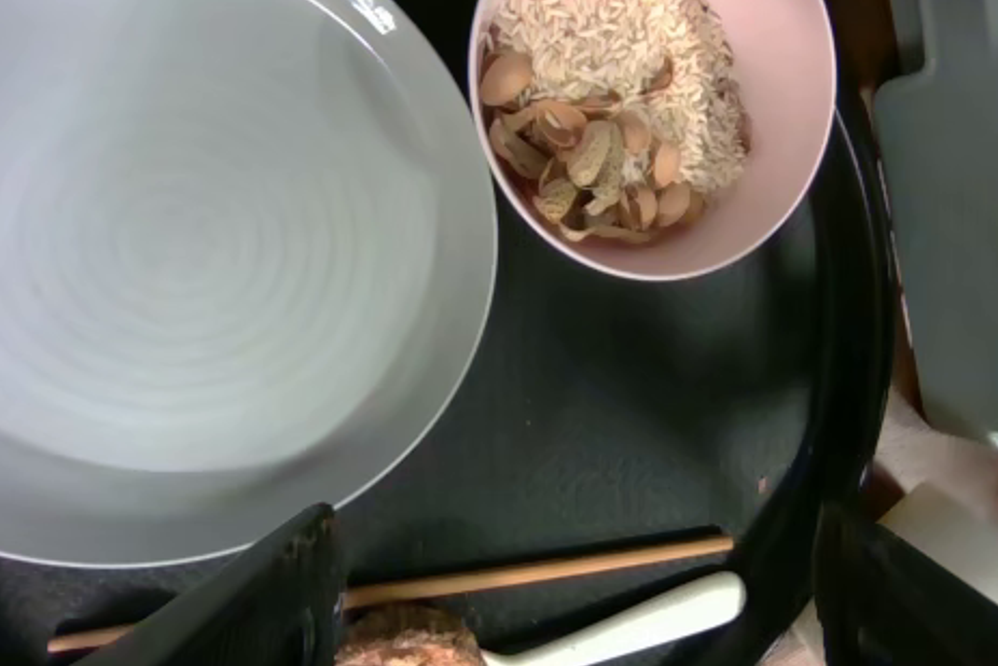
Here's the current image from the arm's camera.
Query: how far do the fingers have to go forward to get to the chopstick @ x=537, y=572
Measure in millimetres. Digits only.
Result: 123
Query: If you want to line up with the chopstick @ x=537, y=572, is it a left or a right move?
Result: left
